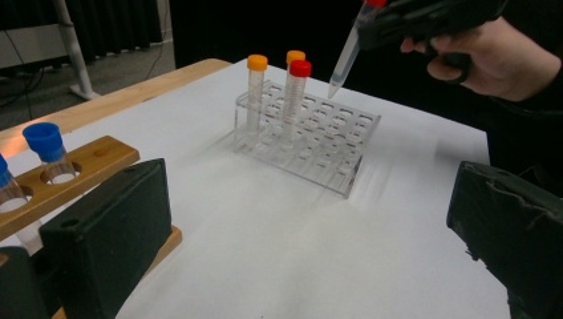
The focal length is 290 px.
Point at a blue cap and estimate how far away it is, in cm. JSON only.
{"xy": [41, 134], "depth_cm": 16.0}
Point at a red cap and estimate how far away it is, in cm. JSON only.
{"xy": [299, 67], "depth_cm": 28.5}
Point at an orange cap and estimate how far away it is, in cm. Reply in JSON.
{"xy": [256, 63], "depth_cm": 30.1}
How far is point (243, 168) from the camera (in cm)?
34.7
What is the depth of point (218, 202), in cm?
29.8
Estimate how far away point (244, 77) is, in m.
0.568
